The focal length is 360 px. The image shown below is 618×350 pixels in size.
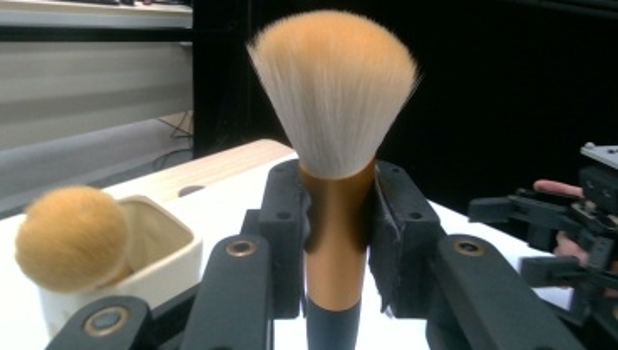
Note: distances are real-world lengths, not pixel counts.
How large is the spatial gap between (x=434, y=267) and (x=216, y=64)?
1.418 meters

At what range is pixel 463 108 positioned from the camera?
1.129 m

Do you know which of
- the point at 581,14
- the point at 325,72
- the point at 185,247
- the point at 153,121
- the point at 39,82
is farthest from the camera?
the point at 153,121

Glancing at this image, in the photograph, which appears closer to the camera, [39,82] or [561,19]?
[561,19]

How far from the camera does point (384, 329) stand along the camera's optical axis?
0.340 meters

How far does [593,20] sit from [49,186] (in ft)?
6.364

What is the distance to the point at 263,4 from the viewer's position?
136.3 cm

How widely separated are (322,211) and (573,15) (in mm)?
1142

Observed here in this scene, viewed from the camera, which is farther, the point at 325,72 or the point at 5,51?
the point at 5,51

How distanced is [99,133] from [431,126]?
1.453 meters

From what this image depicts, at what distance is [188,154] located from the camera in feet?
6.523

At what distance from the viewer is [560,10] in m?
0.931

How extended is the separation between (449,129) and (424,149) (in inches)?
4.30

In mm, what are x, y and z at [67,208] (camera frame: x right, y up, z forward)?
(-97, -14, 143)

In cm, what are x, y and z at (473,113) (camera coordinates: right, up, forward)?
(50.1, 19.0, 111.6)

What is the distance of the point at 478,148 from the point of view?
1138 millimetres

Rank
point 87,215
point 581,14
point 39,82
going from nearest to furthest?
1. point 87,215
2. point 581,14
3. point 39,82

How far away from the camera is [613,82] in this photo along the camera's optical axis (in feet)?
3.014

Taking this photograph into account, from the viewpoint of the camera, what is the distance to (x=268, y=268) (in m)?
0.065

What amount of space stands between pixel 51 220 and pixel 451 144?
1.192 m

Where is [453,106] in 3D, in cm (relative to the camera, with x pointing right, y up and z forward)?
(45.1, 21.6, 114.4)

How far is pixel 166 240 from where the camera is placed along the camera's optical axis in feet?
0.860

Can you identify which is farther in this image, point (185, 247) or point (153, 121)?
point (153, 121)
